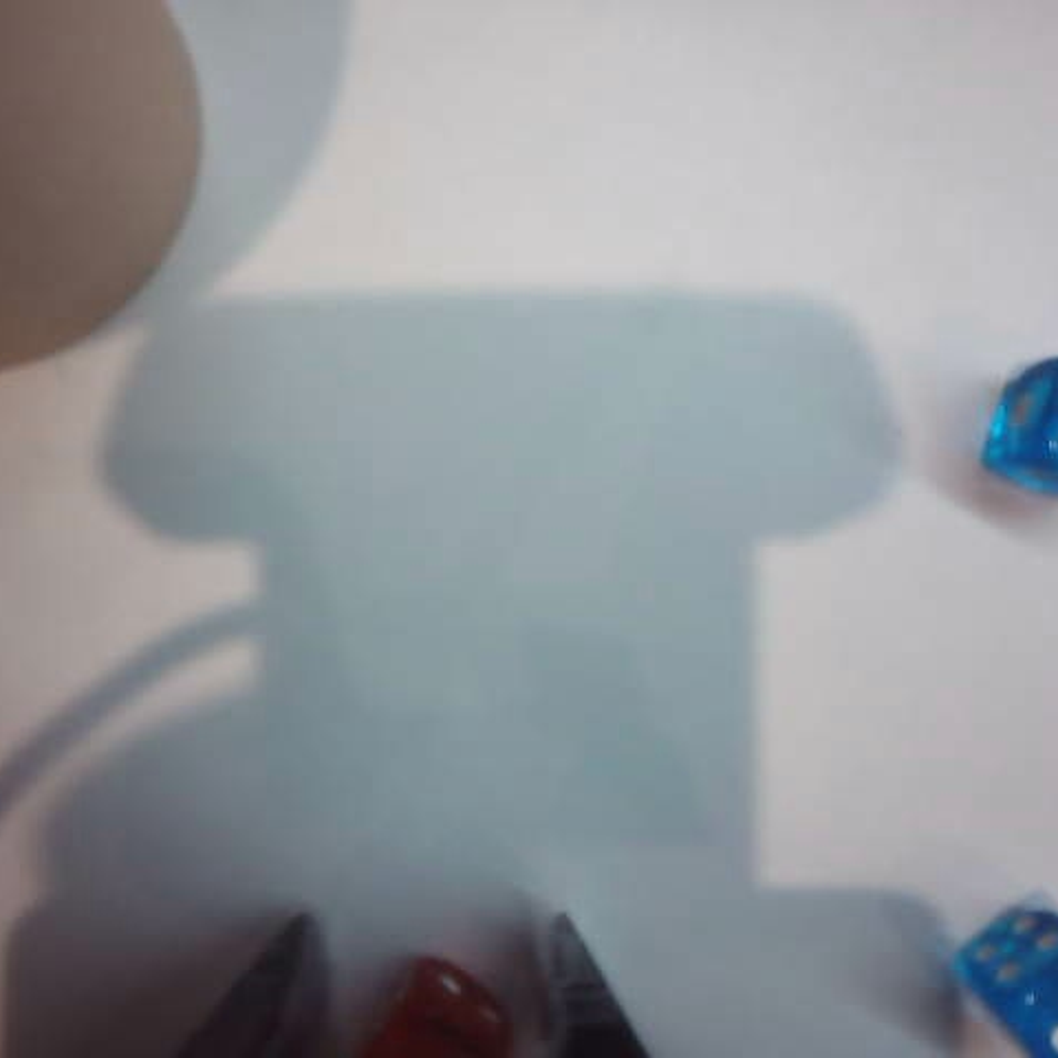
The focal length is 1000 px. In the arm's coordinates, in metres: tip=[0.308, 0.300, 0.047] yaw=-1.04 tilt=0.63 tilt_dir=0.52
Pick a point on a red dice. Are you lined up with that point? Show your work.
Red dice: at (448, 1015)
Where the gripper would land if lowered vertically: (443, 879)
Error right in the picture ≈ 0.001 m
Error up in the picture ≈ -0.011 m
Picture right, in the arm's axes = (cos(yaw), sin(yaw)) = (cos(-1.04), sin(-1.04)) = (0.506, -0.862)
Picture up, in the arm's axes = (-sin(yaw), cos(yaw)) = (0.862, 0.506)
Move = error right * picture right + error up * picture up = 0.001 * (0.506, -0.862) + (-0.011) * (0.862, 0.506) = (-0.009, -0.006) m
Goal = tip + move = (0.308, 0.300) + (-0.009, -0.006) = (0.299, 0.294) m
Length of the move = sqrt((-0.009)^2 + (-0.006)^2) = 0.011 m
Lined up (within 0.02 m)? 0.011 < 0.02, so yes
